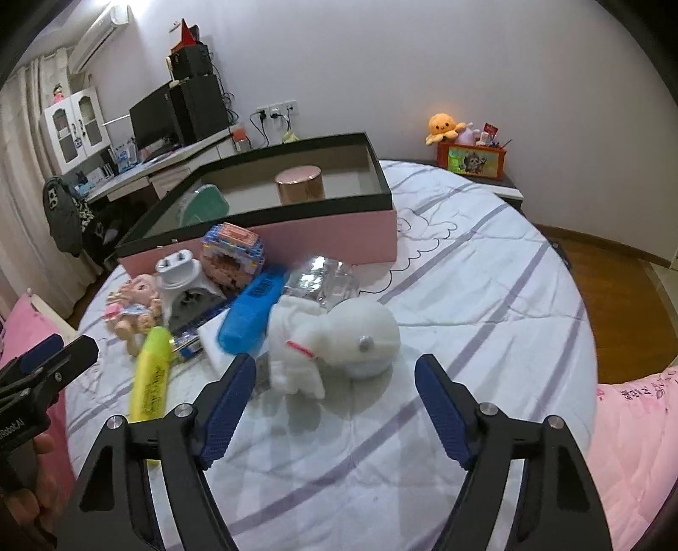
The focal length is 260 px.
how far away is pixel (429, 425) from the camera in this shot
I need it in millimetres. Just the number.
112
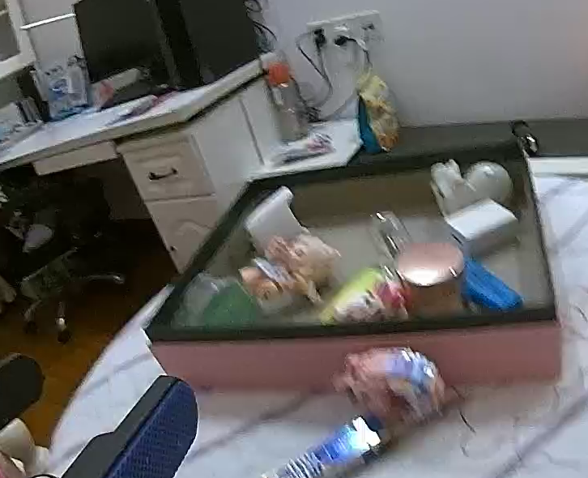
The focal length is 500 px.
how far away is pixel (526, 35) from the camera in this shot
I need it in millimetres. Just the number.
1215
